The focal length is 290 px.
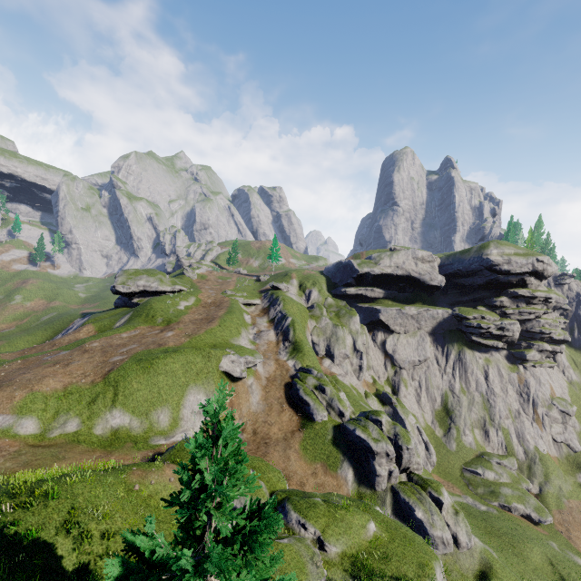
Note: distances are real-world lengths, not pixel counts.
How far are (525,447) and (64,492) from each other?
68.5 m

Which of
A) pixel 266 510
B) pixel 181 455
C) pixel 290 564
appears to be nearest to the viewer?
pixel 266 510

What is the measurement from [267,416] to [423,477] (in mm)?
16794

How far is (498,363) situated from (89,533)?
7154cm

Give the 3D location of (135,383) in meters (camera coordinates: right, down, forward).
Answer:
(-15.58, 9.37, 29.25)

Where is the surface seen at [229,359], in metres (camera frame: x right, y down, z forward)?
(-7.17, 8.12, 33.97)

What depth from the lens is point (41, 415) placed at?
25.4 meters

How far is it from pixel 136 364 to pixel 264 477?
18.6 m

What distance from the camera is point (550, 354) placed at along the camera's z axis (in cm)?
6334

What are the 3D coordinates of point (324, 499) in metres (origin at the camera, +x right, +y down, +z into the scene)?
(2.15, 13.20, 18.33)

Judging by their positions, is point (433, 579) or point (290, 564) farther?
point (433, 579)

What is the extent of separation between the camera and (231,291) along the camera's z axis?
189 ft

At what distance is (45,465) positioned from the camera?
21.2 metres

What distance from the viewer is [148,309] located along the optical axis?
46344 millimetres

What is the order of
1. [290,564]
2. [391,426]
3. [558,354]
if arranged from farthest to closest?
[558,354] > [391,426] > [290,564]

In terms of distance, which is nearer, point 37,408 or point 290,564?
point 290,564

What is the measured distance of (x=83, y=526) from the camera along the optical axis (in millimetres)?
14570

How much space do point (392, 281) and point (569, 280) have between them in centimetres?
5099

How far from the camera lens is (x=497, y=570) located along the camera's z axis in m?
23.6

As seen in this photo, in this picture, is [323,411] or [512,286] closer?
[323,411]

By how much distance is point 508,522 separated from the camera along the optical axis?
39969mm

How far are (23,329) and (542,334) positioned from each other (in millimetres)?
112327

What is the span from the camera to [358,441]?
95.5 feet
